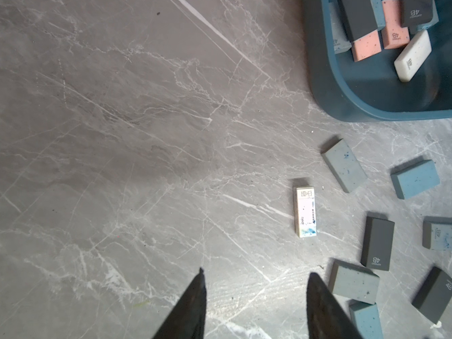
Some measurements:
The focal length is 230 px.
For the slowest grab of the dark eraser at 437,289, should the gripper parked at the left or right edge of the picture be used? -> Left.
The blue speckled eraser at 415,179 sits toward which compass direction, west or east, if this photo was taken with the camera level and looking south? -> West.
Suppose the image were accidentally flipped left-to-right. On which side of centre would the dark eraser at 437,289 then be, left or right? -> Left.
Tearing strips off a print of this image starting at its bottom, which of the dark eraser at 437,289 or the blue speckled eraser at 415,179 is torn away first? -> The dark eraser.
